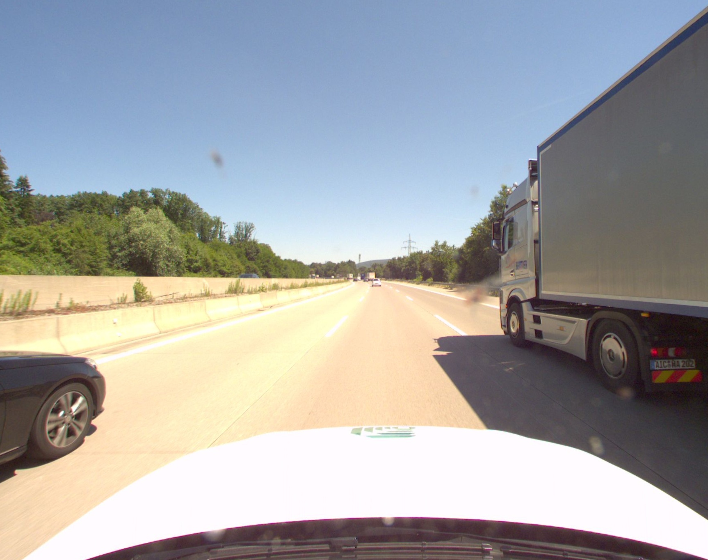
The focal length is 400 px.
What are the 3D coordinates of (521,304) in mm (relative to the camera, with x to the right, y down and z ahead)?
(3611, 525, 8329)

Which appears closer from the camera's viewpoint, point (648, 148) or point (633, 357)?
point (648, 148)

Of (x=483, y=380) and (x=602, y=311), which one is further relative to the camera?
(x=602, y=311)

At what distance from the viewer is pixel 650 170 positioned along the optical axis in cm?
414

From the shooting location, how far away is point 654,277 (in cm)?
409

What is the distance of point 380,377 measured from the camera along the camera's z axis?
20.4 ft

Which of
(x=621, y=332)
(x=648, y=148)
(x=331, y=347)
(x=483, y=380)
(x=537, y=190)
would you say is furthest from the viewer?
(x=331, y=347)

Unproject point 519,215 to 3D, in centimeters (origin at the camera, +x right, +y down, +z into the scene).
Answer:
(360, -137, 839)

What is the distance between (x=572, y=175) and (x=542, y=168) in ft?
4.69

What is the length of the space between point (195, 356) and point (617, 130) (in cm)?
832

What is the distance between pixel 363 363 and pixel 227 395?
2.67 metres

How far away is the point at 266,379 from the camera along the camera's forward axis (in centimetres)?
628

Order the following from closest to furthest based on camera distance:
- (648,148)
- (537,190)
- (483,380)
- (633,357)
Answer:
1. (648,148)
2. (633,357)
3. (483,380)
4. (537,190)

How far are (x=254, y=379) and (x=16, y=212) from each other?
52.1 m

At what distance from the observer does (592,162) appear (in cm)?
530

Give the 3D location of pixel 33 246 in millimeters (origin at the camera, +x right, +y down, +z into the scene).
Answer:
(-29490, -3059, 38681)

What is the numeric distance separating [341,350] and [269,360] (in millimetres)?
1627

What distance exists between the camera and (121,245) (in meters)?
51.0

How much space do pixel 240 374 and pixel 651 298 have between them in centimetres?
590

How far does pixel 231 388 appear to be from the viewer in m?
5.84

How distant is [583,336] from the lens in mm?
5763

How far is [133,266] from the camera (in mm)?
52414
